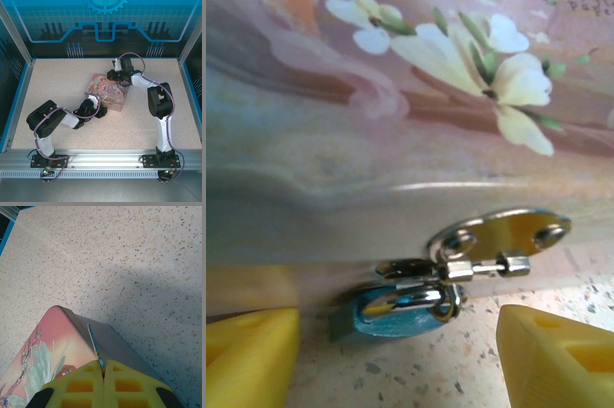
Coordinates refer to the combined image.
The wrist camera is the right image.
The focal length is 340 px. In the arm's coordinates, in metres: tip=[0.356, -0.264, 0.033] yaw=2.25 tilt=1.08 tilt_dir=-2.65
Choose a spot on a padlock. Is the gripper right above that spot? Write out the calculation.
Padlock: at (396, 308)
Spot straight below the gripper: (396, 322)
Error right in the picture ≈ -0.002 m
Error up in the picture ≈ 0.001 m
Picture right, in the arm's axes = (cos(yaw), sin(yaw)) = (cos(2.25), sin(2.25)) = (-0.628, 0.778)
Picture up, in the arm's axes = (-sin(yaw), cos(yaw)) = (-0.778, -0.628)
Move = error right · picture right + error up · picture up = -0.002 · (-0.628, 0.778) + 0.001 · (-0.778, -0.628) = (0.000, -0.002) m
Goal = tip + move = (0.356, -0.264) + (0.000, -0.002) = (0.356, -0.266) m
Distance to move = √(0.000² + (-0.002)²) = 0.002 m
Lined up (within 0.02 m)? 0.002 < 0.02, so yes
